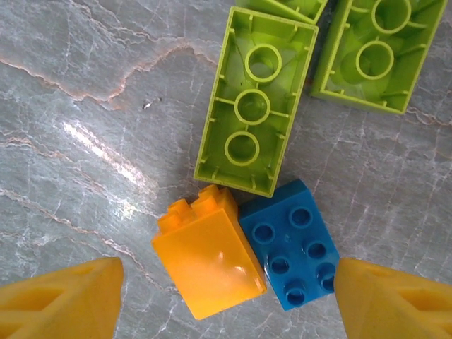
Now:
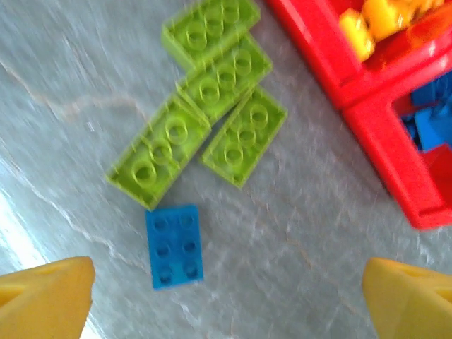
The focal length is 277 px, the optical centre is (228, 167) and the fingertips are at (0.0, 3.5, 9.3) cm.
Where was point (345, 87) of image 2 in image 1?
out of view
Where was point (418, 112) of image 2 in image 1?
out of view
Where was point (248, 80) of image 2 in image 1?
out of view
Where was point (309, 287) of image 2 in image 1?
out of view
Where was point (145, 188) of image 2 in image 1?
[251, 167]
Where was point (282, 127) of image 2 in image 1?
out of view
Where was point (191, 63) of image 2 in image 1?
out of view
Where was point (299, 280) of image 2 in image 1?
out of view
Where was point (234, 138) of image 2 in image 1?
[365, 24]
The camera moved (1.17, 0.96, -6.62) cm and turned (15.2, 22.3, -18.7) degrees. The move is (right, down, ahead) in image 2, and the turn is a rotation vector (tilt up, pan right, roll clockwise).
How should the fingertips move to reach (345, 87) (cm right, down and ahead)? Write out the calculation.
Same point in image 1: out of view, so can't triangulate
Depth by eye ≈ 19.4 cm
Right of the camera = (x - centre x) · depth / focal length = (345 - 228) · 19.4 / 277 = 8.2 cm
Down from the camera = (y - centre y) · depth / focal length = (87 - 167) · 19.4 / 277 = -5.6 cm
From the fingertips = (right, down, depth) - fingertips = (8.2, -5.6, 19.4) - (0.0, 3.5, 9.3) = (8.2, -9.1, 10.1) cm
Is that point where the fingertips would close? no
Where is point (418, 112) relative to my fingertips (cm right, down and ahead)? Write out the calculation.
Same point in image 1: out of view, so can't triangulate
Depth by eye ≈ 22.1 cm
Right of the camera = (x - centre x) · depth / focal length = (418 - 228) · 22.1 / 277 = 15.2 cm
Down from the camera = (y - centre y) · depth / focal length = (112 - 167) · 22.1 / 277 = -4.4 cm
From the fingertips = (right, down, depth) - fingertips = (15.2, -4.4, 22.1) - (0.0, 3.5, 9.3) = (15.2, -7.9, 12.8) cm
Is that point where the fingertips would close? no
